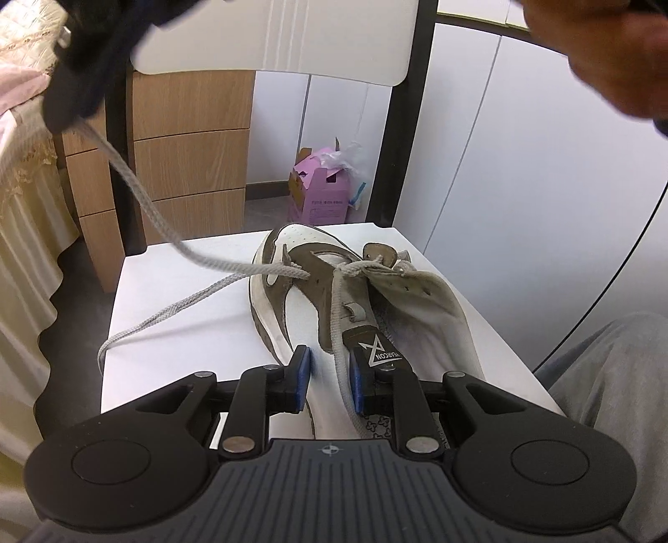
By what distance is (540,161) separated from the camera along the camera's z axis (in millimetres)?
391

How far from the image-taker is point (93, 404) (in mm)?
498

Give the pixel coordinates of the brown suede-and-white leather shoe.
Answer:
(309,288)

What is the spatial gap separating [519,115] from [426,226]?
1.065 ft

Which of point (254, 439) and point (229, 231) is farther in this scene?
point (229, 231)

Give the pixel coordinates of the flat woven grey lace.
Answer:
(144, 200)

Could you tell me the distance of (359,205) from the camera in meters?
0.852

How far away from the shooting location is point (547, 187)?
15.48 inches

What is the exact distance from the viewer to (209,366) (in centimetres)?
21.7

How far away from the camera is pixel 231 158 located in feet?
2.047

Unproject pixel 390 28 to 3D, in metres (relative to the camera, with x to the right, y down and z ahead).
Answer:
(0.068, -0.277, 0.258)

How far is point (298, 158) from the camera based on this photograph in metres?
0.905

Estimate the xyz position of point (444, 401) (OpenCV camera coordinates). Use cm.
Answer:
(3.6, 3.8, 8.8)

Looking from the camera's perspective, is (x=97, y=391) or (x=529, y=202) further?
(x=97, y=391)

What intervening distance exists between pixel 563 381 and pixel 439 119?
53.2 centimetres

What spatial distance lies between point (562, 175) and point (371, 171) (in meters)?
0.504

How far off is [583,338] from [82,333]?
106.6cm

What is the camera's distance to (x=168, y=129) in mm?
509

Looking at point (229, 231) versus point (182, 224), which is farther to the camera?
point (229, 231)
